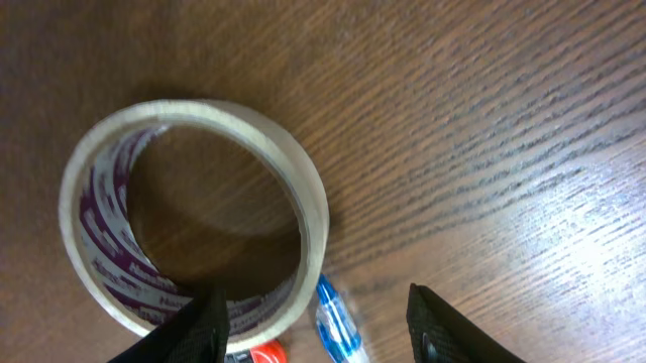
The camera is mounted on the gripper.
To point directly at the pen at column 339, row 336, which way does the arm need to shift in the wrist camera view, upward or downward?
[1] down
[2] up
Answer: 1
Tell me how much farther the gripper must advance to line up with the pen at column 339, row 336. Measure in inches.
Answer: 0.8 inches
